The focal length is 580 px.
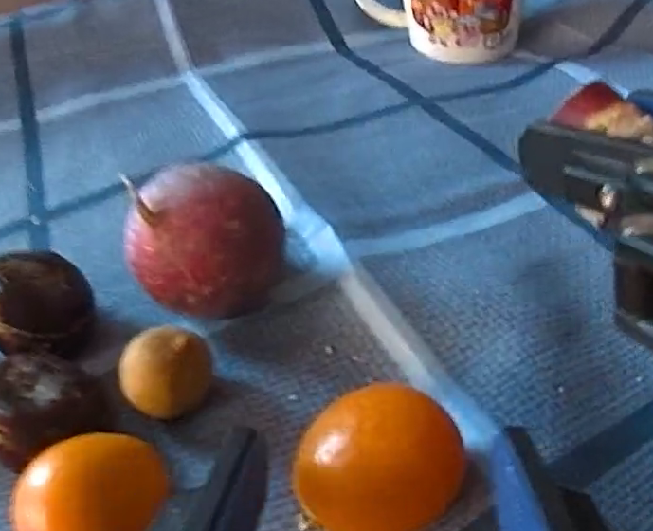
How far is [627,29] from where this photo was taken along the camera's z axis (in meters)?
0.319

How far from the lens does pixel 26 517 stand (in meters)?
0.107

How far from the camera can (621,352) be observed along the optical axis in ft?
0.541

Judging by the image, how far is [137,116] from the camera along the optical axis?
30.8 cm

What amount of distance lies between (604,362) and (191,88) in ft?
0.889

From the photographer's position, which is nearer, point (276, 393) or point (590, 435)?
point (590, 435)

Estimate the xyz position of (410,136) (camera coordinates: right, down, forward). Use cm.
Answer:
(4.0, -6.3, 27.5)

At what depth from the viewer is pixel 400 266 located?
0.197 m

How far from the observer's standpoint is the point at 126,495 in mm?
116

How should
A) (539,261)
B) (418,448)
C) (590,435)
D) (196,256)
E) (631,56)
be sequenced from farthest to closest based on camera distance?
(631,56), (539,261), (196,256), (590,435), (418,448)

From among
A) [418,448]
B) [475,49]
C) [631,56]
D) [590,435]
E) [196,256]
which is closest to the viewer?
[418,448]

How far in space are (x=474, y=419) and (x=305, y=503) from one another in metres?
0.054

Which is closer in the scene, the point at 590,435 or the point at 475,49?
the point at 590,435

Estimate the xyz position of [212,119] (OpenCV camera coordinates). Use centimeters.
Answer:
(-6.1, -7.7, 29.5)

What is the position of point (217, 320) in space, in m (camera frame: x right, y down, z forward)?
(-0.036, 0.018, 0.186)

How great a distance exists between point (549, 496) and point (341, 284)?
11.6cm

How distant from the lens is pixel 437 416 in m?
0.124

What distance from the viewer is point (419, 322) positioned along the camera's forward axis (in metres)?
0.176

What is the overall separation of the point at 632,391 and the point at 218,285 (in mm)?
128

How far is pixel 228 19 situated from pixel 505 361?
11.93 inches

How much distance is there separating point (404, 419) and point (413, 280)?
0.251ft

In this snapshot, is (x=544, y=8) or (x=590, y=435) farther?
(x=544, y=8)

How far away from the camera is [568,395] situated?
152 millimetres
